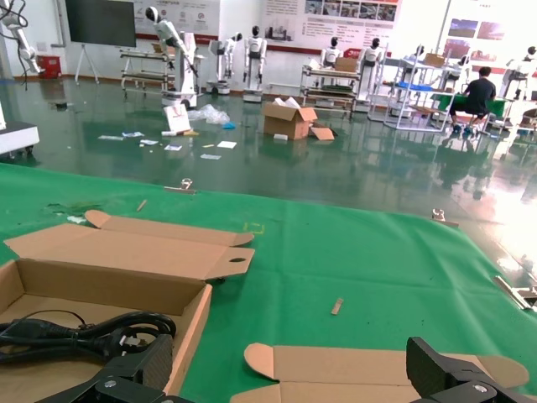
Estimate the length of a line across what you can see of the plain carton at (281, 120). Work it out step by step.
Physical size ~ 59.0 cm
Endpoints: (264, 119), (309, 124)
Apparent size = sqrt((309 - 264)**2 + (124 - 119)**2) = 45 px
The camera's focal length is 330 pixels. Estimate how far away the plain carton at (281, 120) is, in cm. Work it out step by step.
Depth = focal length * physical size / apparent size = 330 * 59.0 / 45 = 432.7 cm
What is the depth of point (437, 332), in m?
0.416
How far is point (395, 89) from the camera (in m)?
5.125
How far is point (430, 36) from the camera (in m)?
4.935
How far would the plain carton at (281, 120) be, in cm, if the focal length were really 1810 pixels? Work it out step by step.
Depth = focal length * physical size / apparent size = 1810 * 59.0 / 45 = 2373.1 cm
